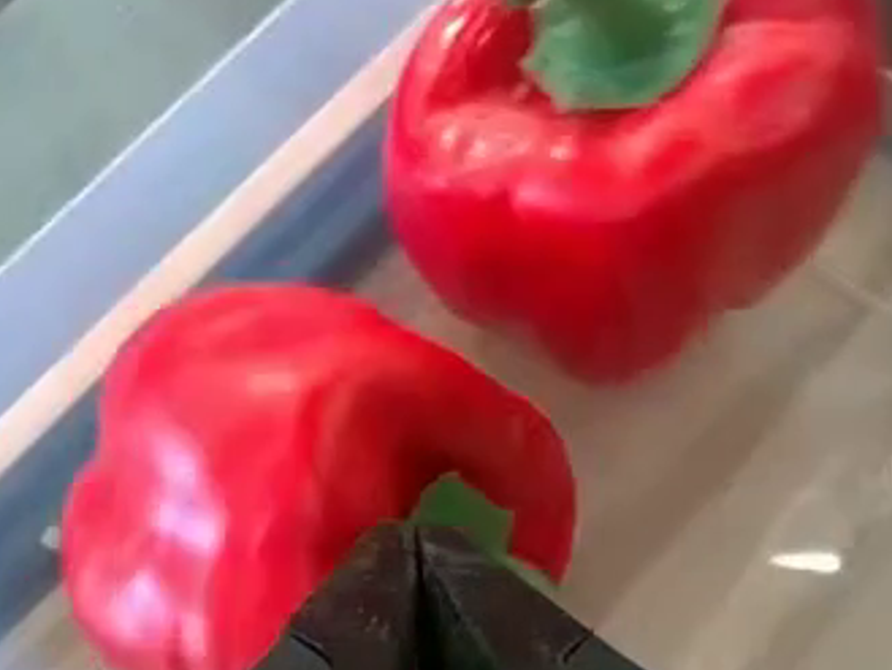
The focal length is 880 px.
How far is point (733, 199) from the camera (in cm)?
12.7
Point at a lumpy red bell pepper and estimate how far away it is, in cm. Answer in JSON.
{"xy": [638, 123], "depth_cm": 12.7}
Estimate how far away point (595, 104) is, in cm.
13.0
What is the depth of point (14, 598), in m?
0.199
